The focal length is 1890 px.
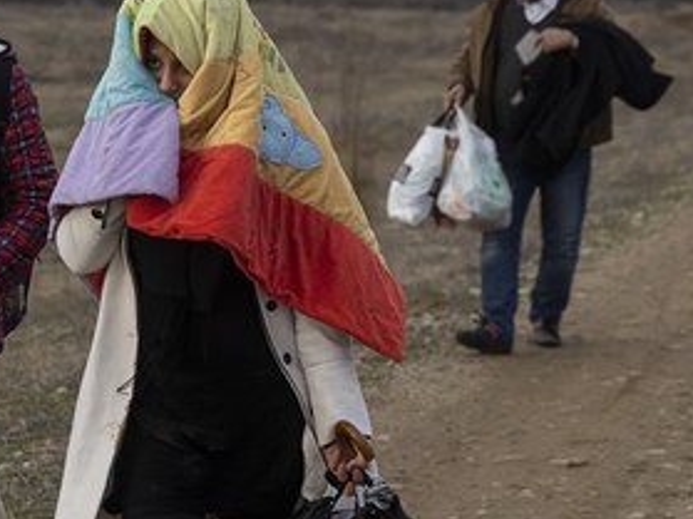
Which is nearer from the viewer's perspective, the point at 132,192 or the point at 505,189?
the point at 132,192

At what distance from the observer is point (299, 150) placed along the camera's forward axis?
4.22m

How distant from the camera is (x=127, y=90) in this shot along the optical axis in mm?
4130

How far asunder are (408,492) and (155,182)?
3.43 metres

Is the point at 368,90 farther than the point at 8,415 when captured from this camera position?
Yes

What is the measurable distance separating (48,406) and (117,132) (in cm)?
489

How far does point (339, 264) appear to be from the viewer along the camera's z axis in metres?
4.21

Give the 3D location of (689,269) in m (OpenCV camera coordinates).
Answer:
(2.21, 0.07, 12.28)

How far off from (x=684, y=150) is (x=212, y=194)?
16962mm

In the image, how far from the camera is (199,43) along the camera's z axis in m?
4.09

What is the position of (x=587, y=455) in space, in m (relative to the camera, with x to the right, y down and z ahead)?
(0.97, 0.79, 7.65)

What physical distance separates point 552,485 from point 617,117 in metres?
21.5

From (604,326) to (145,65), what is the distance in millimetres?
6569

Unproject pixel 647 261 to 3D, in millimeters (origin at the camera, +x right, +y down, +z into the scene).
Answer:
(1989, 18, 12618)

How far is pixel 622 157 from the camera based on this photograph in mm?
20823

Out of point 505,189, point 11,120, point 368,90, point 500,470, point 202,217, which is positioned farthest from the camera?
point 368,90

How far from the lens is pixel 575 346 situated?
32.2 feet

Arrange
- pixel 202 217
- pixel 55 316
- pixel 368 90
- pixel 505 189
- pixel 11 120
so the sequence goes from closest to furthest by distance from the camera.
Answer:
1. pixel 202 217
2. pixel 11 120
3. pixel 505 189
4. pixel 55 316
5. pixel 368 90

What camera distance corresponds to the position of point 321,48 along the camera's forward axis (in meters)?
45.3

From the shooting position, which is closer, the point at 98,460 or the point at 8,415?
the point at 98,460

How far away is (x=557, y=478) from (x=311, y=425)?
3312 millimetres

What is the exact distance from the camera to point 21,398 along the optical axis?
9070mm

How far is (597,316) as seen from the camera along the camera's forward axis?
1071 cm
